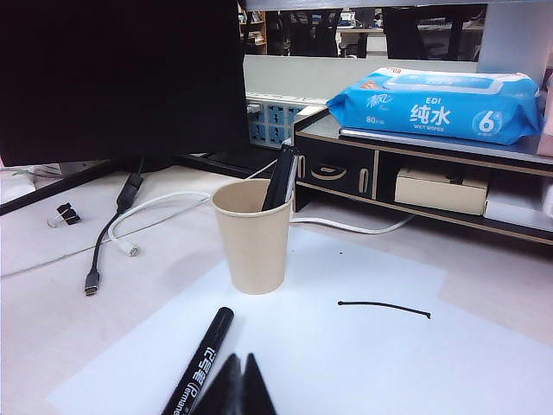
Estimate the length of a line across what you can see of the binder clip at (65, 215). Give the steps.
Real size ~ 3.9 cm
Edges: (50, 226), (74, 210)
Size in the image = sqrt((74 - 50)**2 + (226 - 210)**2) = 29 px
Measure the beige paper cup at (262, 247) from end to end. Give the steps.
Real size ~ 10.8 cm
Edges: (245, 181), (273, 288)
Size in the image = sqrt((273 - 245)**2 + (288 - 181)**2) = 111 px
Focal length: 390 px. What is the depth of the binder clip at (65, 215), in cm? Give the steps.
Distance from the camera = focal length * real size / size in the image = 390 * 3.9 / 29 = 52.4 cm
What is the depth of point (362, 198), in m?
0.458
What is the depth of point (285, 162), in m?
0.324
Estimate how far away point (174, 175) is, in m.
0.654
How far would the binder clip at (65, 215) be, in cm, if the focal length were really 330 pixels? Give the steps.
Distance from the camera = focal length * real size / size in the image = 330 * 3.9 / 29 = 44.4 cm
